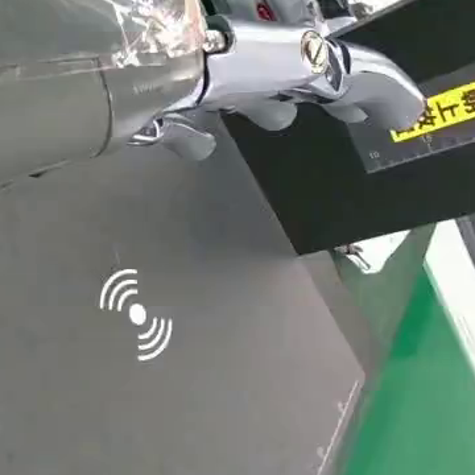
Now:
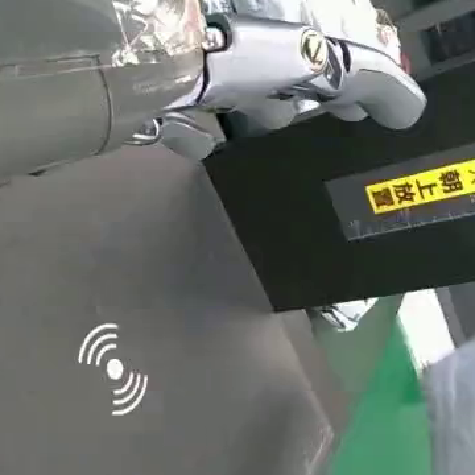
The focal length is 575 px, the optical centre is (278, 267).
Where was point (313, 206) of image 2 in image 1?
[329, 141]
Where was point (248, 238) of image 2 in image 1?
[265, 180]
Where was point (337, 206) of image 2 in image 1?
[356, 142]
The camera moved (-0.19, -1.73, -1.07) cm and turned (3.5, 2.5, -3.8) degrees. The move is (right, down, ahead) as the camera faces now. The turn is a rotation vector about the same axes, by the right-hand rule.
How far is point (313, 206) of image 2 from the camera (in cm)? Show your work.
Match in image 1: (329, 141)
Lens distortion: small
With the camera's turn undone = (329, 141) rotated by (-3.5, -2.5, 3.8) degrees = (310, 180)
Disparity in y = 180 - 206 = -26 px
Pixels from centre = 180 - 267 = -87 px
Depth = (focal length × move down - pixels from centre × move ahead) / disparity = (575 × (-1.73) - (-87) × (-1.07)) / (-26) = (-994.75 - 93.09) / (-26) = -1087.84 / (-26) = 41.8 cm
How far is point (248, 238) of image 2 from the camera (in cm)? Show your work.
Match in image 1: (265, 180)
Lens distortion: small
With the camera's turn undone = (265, 180) rotated by (-3.5, -2.5, 3.8) degrees = (245, 214)
Disparity in y = 214 - 238 = -24 px
Pixels from centre = 214 - 267 = -53 px
Depth = (focal length × move down - pixels from centre × move ahead) / disparity = (575 × (-1.73) - (-53) × (-1.07)) / (-24) = (-994.75 - 56.71) / (-24) = -1051.46 / (-24) = 43.8 cm
